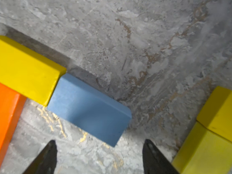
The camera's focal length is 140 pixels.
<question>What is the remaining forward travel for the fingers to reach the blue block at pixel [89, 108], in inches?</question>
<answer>~0.8 inches.</answer>
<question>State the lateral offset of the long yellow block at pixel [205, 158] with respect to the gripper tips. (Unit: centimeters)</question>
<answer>Right 7.6 centimeters.</answer>
